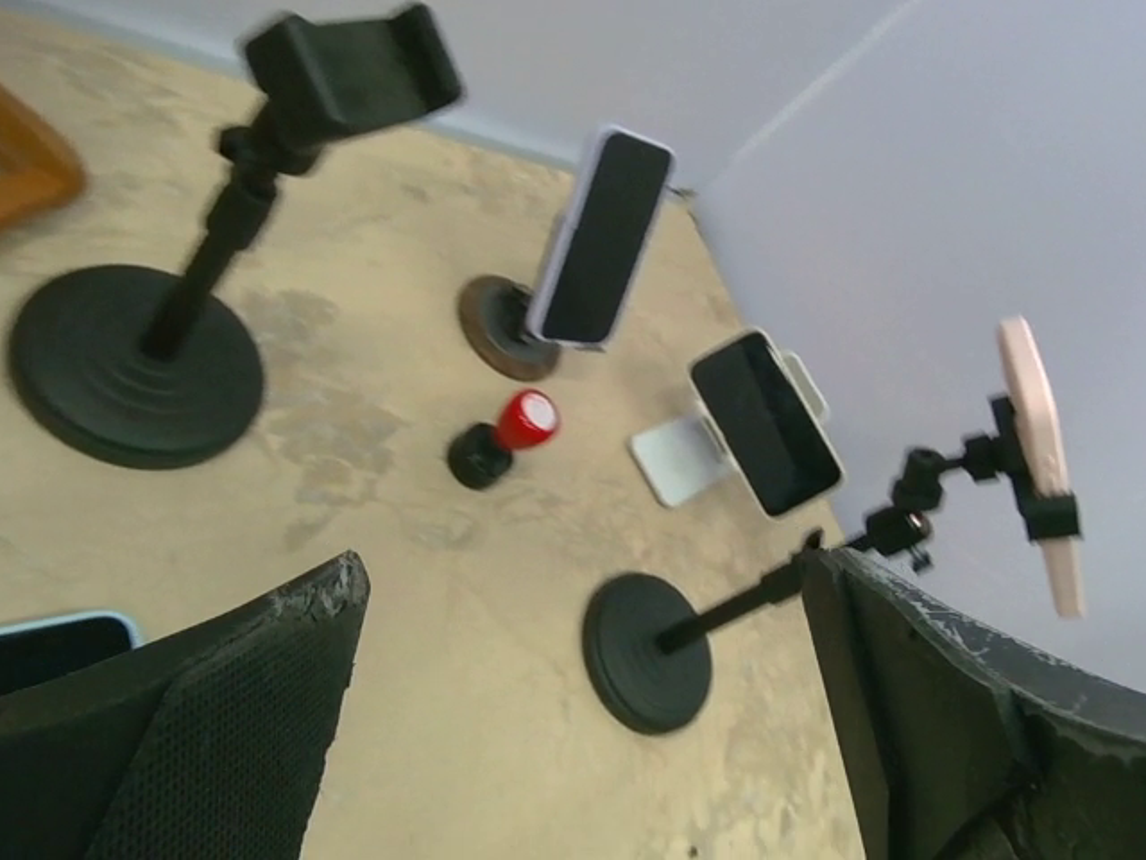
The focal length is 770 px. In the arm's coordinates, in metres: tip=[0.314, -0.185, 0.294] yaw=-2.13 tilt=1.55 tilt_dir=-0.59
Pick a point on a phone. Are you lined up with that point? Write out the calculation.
Phone: pixel (627, 162)
Spot straight below the gripper: (162, 837)
Gap right in the picture ≈ 0.092 m
Gap up in the picture ≈ 0.385 m
Picture right, in the arm's axes = (cos(yaw), sin(yaw)) = (cos(-2.13), sin(-2.13)) = (-0.531, -0.848)
Picture up, in the arm's axes = (-sin(yaw), cos(yaw)) = (0.848, -0.531)
Move = gap right * picture right + gap up * picture up = 0.092 * (-0.531, -0.848) + 0.385 * (0.848, -0.531) = (0.278, -0.282) m
New position = tip + move = (0.314, -0.185) + (0.278, -0.282) = (0.592, -0.467) m
Distance to move = sqrt(0.278^2 + (-0.282)^2) = 0.396 m
Lined up (within 0.02 m)? 0.396 >= 0.02, so no
